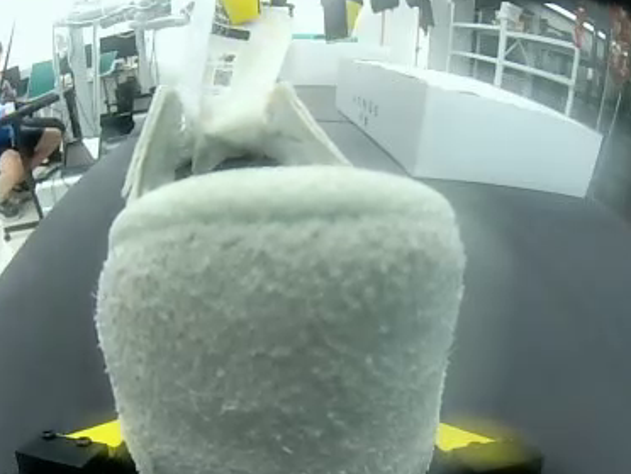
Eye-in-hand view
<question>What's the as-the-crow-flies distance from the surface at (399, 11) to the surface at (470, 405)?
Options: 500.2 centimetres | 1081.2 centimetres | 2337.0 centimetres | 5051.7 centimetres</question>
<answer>500.2 centimetres</answer>
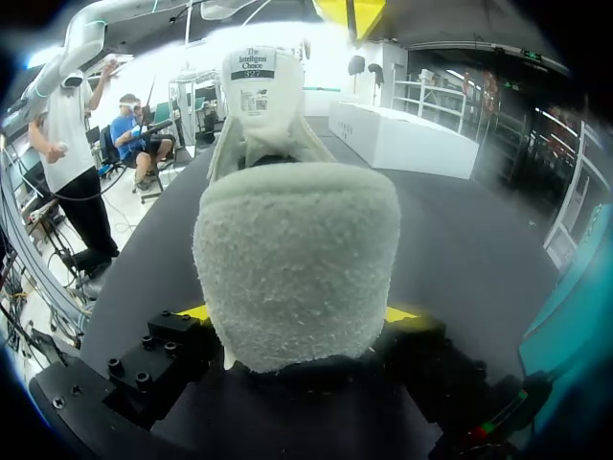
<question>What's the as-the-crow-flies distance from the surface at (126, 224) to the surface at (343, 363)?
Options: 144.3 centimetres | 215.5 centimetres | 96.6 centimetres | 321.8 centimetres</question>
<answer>215.5 centimetres</answer>
